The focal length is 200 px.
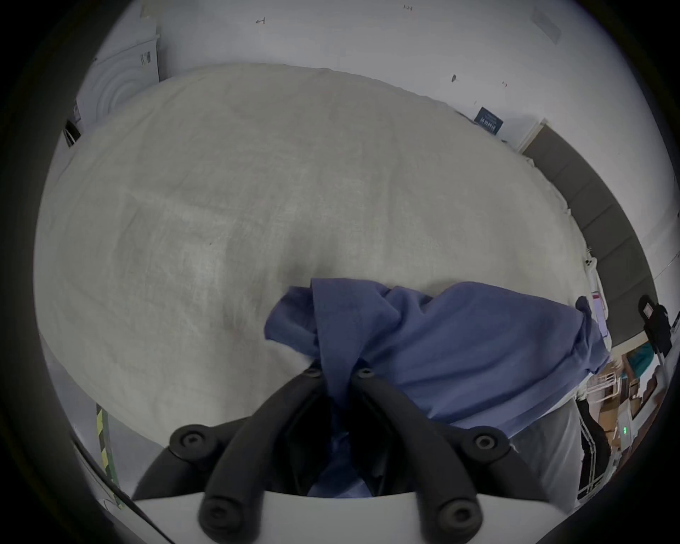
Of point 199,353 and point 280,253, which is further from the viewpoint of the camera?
point 280,253

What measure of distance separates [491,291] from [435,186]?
143 millimetres

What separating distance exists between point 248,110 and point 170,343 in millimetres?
323

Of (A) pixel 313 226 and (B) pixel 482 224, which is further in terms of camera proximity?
(B) pixel 482 224

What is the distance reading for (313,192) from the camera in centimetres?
16.4

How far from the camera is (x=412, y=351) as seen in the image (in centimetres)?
11.8

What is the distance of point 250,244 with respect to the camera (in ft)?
0.43

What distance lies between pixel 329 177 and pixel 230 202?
0.09 m

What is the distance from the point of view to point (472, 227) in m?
0.20

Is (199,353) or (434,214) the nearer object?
(199,353)

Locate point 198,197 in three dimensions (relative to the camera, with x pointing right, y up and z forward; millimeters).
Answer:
(-122, 65, 136)

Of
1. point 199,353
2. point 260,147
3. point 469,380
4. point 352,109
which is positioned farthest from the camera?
point 352,109

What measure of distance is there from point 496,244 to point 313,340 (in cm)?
24.9

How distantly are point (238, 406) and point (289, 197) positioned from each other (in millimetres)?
155

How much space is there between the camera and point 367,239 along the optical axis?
6.11 inches

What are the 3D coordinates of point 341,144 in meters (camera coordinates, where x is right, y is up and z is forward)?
(0.000, 0.154, 0.210)

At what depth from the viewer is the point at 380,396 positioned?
0.07 metres

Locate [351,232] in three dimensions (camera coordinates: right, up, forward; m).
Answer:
(0.009, 0.031, 0.154)

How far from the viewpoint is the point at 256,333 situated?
10.8 centimetres

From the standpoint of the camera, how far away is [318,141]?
0.20 metres

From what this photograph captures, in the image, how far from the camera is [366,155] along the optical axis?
210mm

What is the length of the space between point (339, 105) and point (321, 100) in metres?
0.04

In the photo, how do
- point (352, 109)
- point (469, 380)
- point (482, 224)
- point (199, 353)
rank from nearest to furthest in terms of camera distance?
point (199, 353) → point (469, 380) → point (482, 224) → point (352, 109)
